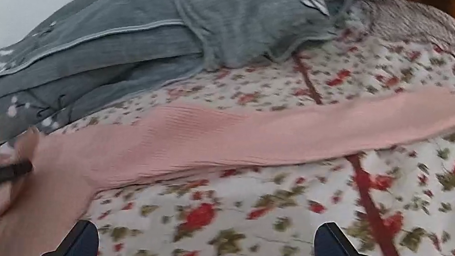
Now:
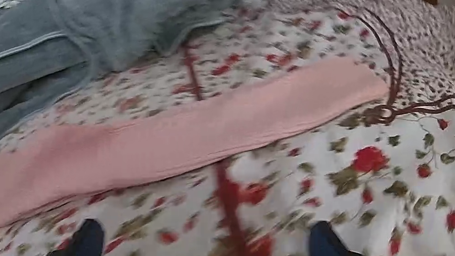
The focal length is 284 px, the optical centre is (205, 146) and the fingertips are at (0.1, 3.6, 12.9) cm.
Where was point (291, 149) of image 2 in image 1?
[409, 152]
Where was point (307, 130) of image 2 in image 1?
[418, 140]
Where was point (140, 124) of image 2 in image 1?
[268, 116]
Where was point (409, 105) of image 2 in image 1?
out of view
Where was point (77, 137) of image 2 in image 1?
[199, 118]
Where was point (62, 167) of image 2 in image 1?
[184, 143]
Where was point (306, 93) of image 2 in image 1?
[414, 111]
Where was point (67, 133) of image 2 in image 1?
[186, 114]
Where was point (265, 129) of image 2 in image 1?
[384, 135]
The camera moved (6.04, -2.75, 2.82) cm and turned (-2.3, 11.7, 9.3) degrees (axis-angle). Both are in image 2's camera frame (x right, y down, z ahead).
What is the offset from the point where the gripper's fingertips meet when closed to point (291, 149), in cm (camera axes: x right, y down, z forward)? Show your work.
Same point in image 1: (409, 152)
Lens distortion: too large to triangulate
Depth by eye ≈ 18.0 cm
Right of the camera = (x - centre x) × depth / focal length = (291 - 205) × 18.0 / 284 = 5.5 cm
Down from the camera = (y - centre y) × depth / focal length = (149 - 146) × 18.0 / 284 = 0.2 cm
From the fingertips = (right, down, depth) - fingertips = (5.5, 0.2, 18.0) - (0.1, 3.6, 12.9) = (5.4, -3.4, 5.1) cm
Between the fingers? no
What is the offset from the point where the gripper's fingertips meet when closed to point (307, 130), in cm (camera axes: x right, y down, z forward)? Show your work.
Same point in image 1: (418, 140)
Lens distortion: too large to triangulate
Depth by eye ≈ 18.9 cm
Right of the camera ≈ 7.1 cm
Down from the camera ≈ -1.1 cm
From the fingertips = (right, down, depth) - fingertips = (7.1, -1.1, 18.9) - (0.1, 3.6, 12.9) = (7.0, -4.7, 6.0) cm
Between the fingers? no
